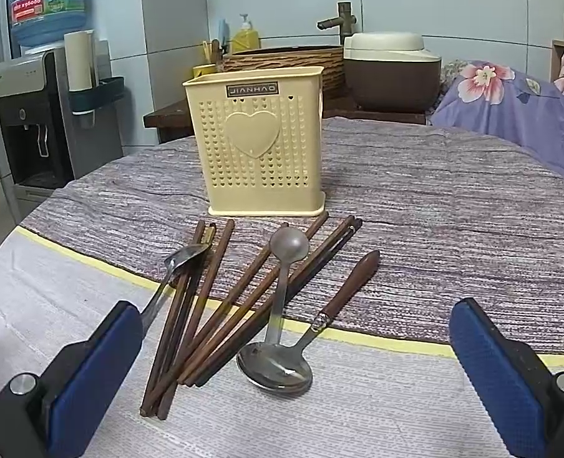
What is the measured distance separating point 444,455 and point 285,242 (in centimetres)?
22.2

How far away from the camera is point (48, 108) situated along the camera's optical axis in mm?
884

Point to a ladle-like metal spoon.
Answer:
(276, 368)

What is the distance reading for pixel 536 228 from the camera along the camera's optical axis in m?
0.34

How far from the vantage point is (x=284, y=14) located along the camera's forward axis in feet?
3.99

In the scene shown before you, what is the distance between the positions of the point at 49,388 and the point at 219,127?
345 millimetres

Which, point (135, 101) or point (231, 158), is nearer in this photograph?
point (231, 158)

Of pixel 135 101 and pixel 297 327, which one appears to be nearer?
pixel 297 327

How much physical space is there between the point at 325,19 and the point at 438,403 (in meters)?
1.29

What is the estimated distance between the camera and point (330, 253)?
345 millimetres

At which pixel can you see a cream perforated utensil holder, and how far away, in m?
(257,149), 0.390 m

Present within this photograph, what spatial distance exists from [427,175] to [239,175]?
25.4 cm

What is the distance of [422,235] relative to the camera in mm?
360

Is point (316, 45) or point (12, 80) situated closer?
point (12, 80)

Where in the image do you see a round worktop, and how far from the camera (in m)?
(451, 190), 0.444 m

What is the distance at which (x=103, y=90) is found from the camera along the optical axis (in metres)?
0.95

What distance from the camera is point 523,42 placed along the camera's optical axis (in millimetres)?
1003

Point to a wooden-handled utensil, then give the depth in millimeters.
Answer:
(345, 287), 295 millimeters

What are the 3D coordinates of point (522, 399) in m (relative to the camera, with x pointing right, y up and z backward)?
(0.051, -0.039, -0.065)

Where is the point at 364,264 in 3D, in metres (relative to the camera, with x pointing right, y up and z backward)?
(0.068, -0.030, -0.315)

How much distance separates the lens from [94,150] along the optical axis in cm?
108.0
